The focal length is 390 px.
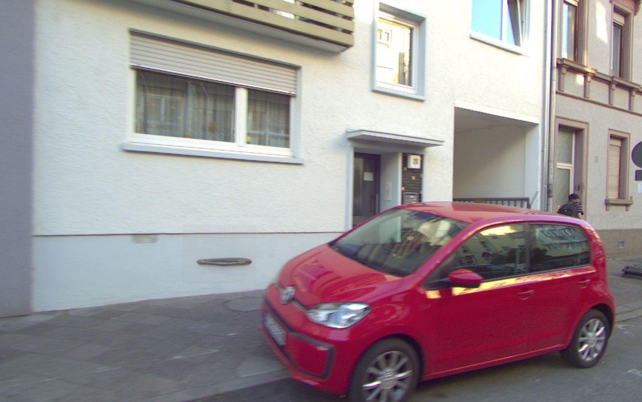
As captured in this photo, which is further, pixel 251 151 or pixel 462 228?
pixel 251 151

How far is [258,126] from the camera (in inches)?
253

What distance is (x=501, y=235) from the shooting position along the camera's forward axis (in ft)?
12.3

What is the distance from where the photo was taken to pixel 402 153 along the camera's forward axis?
7296mm

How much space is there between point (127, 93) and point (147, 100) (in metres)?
0.42

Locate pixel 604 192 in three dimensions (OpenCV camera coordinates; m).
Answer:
(8.28, -0.23, 11.57)

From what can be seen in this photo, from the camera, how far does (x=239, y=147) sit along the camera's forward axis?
19.3 feet

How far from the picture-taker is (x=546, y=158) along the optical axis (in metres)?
9.58

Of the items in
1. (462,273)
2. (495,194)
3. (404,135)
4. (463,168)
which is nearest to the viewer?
(462,273)

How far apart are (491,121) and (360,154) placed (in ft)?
13.2

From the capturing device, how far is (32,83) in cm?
448

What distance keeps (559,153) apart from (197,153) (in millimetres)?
9513

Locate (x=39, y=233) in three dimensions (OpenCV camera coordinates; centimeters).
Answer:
(-327, 36, 454)

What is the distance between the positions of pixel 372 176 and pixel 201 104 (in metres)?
3.38

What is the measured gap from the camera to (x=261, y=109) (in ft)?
20.8

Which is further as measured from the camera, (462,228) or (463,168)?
(463,168)

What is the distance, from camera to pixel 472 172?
11.1m

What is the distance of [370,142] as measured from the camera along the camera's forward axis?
6.98m

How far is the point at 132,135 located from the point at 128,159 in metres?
0.37

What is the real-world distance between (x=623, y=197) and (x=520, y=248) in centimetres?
1090

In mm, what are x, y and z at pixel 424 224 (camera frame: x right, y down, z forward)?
(1198, 263, 4562)

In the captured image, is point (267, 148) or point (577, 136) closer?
point (267, 148)

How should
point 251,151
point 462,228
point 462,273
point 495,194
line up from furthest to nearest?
point 495,194
point 251,151
point 462,228
point 462,273
